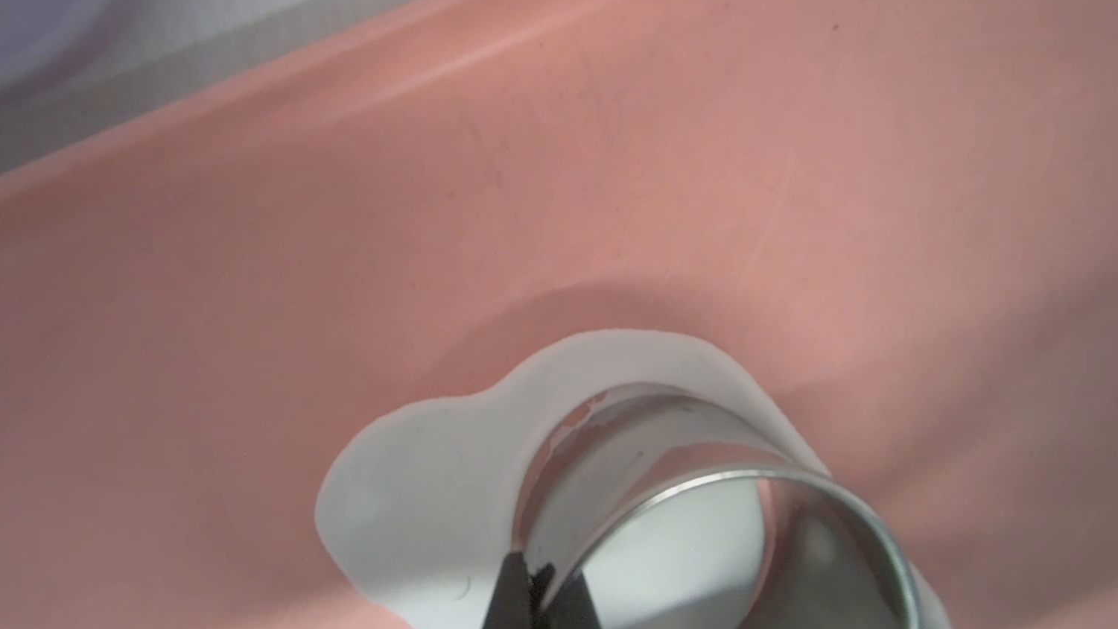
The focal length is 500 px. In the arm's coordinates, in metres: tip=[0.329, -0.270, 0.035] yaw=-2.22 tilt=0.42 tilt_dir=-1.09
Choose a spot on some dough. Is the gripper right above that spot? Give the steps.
Dough: at (418, 482)
Going straight down, the gripper lands at: (490, 502)
Error right in the picture ≈ -0.015 m
Error up in the picture ≈ 0.005 m
Picture right, in the arm's axes = (cos(yaw), sin(yaw)) = (cos(-2.22), sin(-2.22)) = (-0.605, -0.797)
Picture up, in the arm's axes = (-sin(yaw), cos(yaw)) = (0.797, -0.605)
Move = error right · picture right + error up · picture up = -0.015 · (-0.605, -0.797) + 0.005 · (0.797, -0.605) = (0.013, 0.009) m
New position = tip + move = (0.329, -0.270) + (0.013, 0.009) = (0.342, -0.261) m
Length of the move = √(0.013² + 0.009²) = 0.016 m
Lined up (within 0.02 m)? 0.016 < 0.02, so yes
